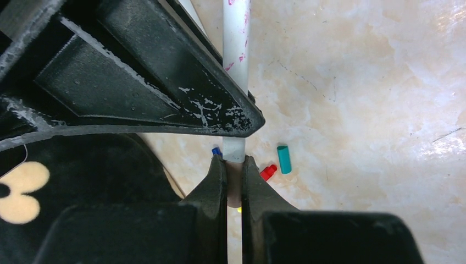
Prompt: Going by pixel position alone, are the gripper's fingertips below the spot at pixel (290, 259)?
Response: No.

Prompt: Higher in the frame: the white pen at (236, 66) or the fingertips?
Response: In the frame, the white pen at (236, 66) appears higher than the fingertips.

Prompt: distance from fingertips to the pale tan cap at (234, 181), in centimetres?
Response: About 1.9 centimetres straight-line.

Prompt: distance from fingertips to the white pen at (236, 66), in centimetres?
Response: About 6.3 centimetres straight-line.

